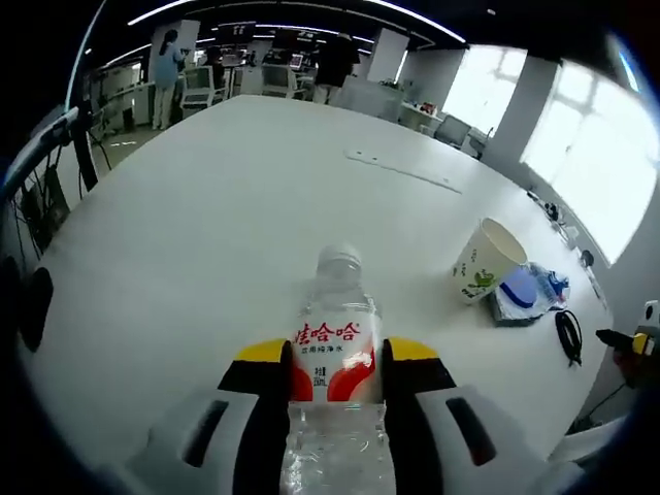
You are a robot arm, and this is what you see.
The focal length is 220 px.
[request] Depth reading at the spot at pixel (386, 261) (millimetres)? Number only.
[reply] 225
[request] Looking at this photo, would you say the spot at pixel (471, 298) is nearer to the camera than the spot at pixel (297, 352)? (yes/no)
[reply] No
[request] Is the spot at pixel (319, 90) less than 1000 mm from the camera? (yes/no)
[reply] No
[request] Which lies at the greater depth: the spot at pixel (297, 391) or the spot at pixel (306, 324)?
[reply] spot at pixel (306, 324)
[request] Estimate how far from the lens the spot at pixel (487, 188) is. Report lengths in millimetres. Number only.
[reply] 588
